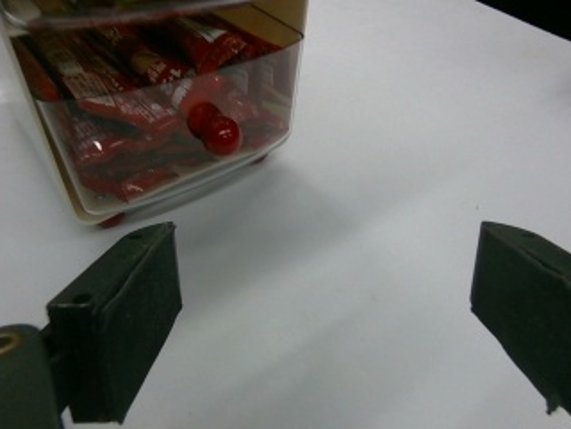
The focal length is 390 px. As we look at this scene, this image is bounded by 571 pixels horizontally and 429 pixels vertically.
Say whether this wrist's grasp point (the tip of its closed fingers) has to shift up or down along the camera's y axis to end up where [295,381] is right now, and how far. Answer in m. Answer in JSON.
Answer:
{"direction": "down", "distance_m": 0.060}

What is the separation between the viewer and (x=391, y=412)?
15.2 centimetres

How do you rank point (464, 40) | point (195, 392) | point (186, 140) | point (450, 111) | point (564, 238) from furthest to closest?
point (464, 40)
point (450, 111)
point (564, 238)
point (186, 140)
point (195, 392)

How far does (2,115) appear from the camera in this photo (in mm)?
254

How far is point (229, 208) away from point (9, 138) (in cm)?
14.4

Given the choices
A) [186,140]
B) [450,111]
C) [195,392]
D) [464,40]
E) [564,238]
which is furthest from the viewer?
[464,40]

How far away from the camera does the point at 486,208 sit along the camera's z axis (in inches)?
9.41

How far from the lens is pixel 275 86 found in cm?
19.4

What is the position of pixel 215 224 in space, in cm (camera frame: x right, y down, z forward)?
(-3.8, 0.5, 20.8)

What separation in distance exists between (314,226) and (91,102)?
0.400 feet

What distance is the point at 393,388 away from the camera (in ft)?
0.518

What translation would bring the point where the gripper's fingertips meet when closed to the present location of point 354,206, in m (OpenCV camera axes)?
(0.028, -0.012, 0.115)

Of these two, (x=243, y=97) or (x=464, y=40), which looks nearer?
(x=243, y=97)

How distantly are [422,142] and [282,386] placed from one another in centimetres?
20.3

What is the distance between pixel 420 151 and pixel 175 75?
7.08 inches

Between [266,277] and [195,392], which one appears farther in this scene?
[266,277]

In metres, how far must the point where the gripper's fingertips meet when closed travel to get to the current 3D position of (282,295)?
0.077

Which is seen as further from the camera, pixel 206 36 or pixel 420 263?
pixel 420 263

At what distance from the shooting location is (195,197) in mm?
220

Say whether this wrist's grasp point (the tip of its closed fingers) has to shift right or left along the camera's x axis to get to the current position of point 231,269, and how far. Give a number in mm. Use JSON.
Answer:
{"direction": "left", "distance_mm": 39}

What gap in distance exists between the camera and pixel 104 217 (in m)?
0.182

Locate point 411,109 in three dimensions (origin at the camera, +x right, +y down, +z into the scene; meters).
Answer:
(0.102, -0.085, 0.311)

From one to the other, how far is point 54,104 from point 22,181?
0.106 metres

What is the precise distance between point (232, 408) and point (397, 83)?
296 millimetres

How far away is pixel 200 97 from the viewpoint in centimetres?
17.1

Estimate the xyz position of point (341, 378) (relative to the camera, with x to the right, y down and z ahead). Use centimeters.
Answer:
(2.3, 6.7, 15.9)

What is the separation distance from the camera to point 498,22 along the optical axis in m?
0.484
